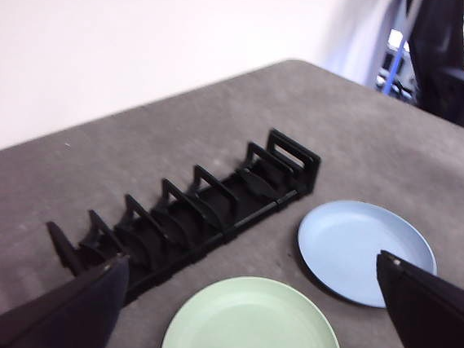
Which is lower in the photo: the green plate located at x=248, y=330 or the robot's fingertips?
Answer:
the green plate located at x=248, y=330
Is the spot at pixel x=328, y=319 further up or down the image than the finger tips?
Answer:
down
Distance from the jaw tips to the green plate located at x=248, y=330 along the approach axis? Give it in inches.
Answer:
10.0
